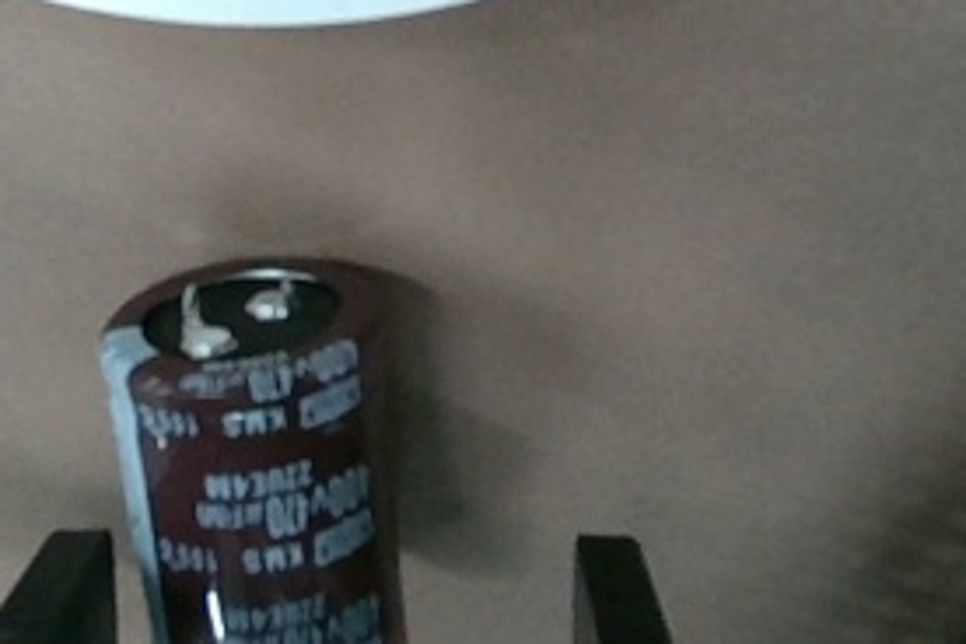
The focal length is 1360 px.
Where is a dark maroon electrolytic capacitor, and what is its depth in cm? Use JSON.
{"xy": [264, 502], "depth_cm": 13.7}
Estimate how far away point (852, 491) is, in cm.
16.5
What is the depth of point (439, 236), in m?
0.157
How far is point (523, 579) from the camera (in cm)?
17.2
